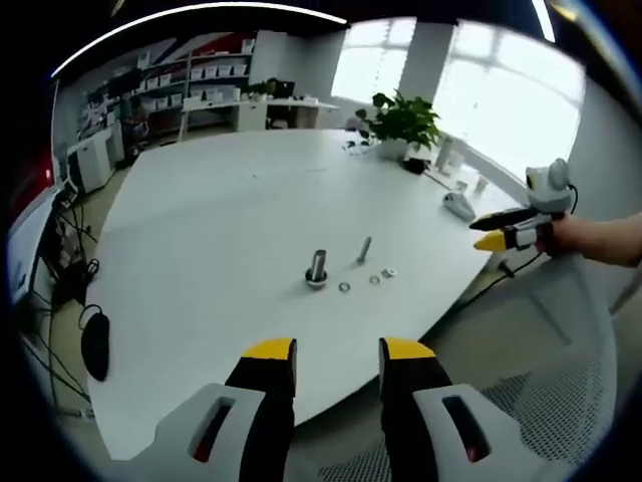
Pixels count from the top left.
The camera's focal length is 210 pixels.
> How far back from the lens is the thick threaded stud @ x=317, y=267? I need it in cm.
Approx. 31cm.
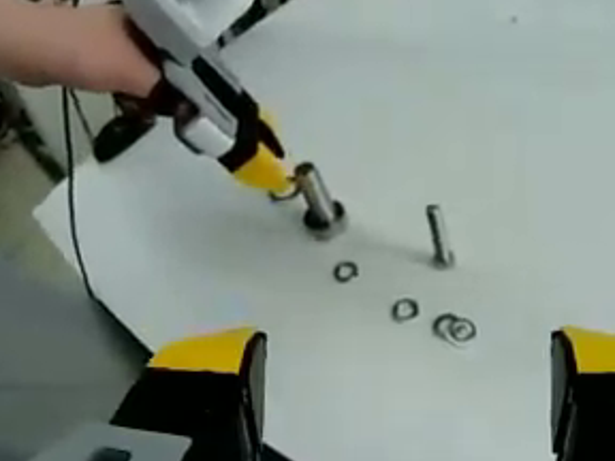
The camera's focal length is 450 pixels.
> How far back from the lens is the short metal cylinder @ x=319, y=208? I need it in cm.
Approx. 35cm.
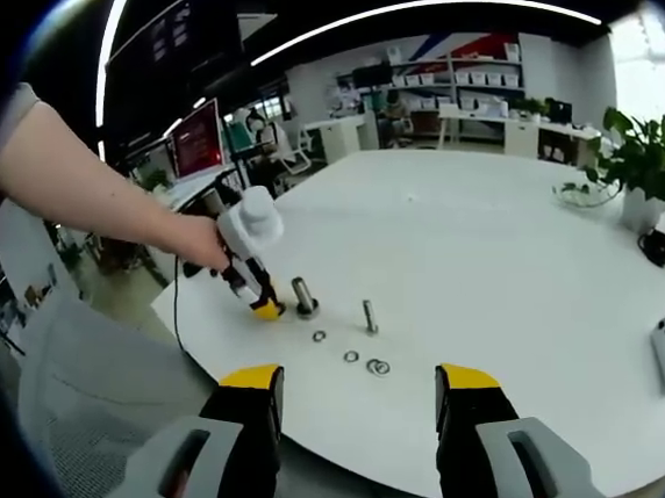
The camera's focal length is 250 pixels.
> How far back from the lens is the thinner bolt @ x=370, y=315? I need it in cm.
Approx. 29cm.
